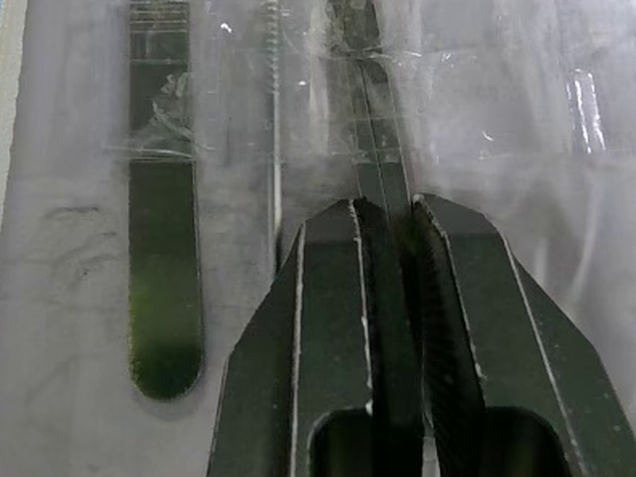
Q1. Distance of the surface at <252, 224> from the lens in metres?
A1. 0.104 meters

Q2. Is the surface at <559, 358> nearer to the camera than the surface at <249, 272>, or the other way round?
A2. The surface at <559, 358>

Q3. depth of the surface at <110, 101> relative to the surface at <323, 269>, how much more
Answer in metres.
A3. 0.027 meters

Q4. What distance is there between the surface at <323, 269> and the surface at <110, 101> in metres?
A4. 0.052 meters

Q5. What's the depth of the surface at <76, 124> in this frame in metres?
A5. 0.104 meters

